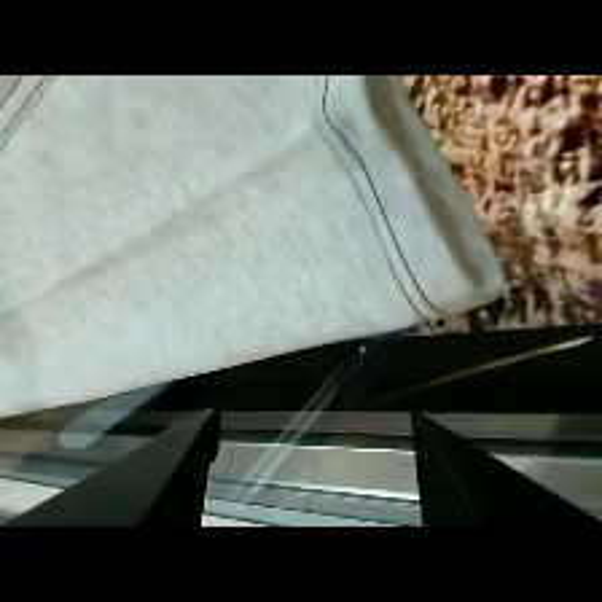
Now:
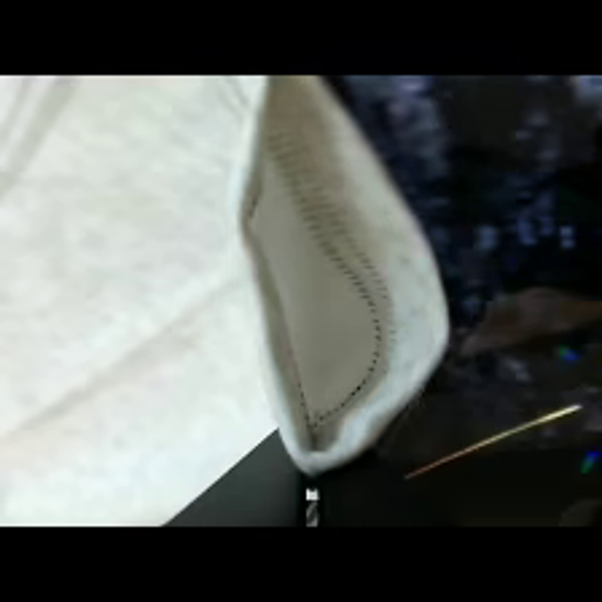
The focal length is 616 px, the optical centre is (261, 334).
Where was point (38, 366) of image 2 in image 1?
[79, 232]
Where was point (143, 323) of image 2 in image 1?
[175, 197]
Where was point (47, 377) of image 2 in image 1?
[85, 242]
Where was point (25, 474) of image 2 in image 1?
[59, 331]
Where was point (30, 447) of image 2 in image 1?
[66, 306]
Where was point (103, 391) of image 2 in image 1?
[134, 257]
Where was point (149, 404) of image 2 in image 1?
[173, 271]
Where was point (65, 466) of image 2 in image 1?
[95, 325]
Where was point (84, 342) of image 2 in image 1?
[121, 212]
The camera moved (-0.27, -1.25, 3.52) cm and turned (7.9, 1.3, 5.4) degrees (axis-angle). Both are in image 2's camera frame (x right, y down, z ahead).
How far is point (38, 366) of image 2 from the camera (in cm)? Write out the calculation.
Same point in image 1: (79, 232)
Lens distortion: small
Without the rotation = (79, 232) rotated by (-7.9, -1.3, -5.4) degrees = (61, 335)
Parallax in y = 335 − 366 = -31 px
Pixels from centre = 335 − 334 = 1 px
Depth = (focal length × move down − pixels from centre × move ahead) / parallax = (616 × (-1.25) − 1 × 3.52) / (-31) = (-770 − 3.52) / (-31) = -773.52 / (-31) = 25.0 cm
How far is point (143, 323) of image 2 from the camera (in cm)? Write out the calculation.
Same point in image 1: (175, 197)
Lens distortion: small
Without the rotation = (175, 197) rotated by (-7.9, -1.3, -5.4) degrees = (154, 293)
Parallax in y = 293 − 323 = -30 px
Pixels from centre = 293 − 334 = -41 px
Depth = (focal length × move down − pixels from centre × move ahead) / parallax = (616 × (-1.25) − (-41) × 3.52) / (-30) = (-770 − (-144.32)) / (-30) = -625.68 / (-30) = 20.9 cm
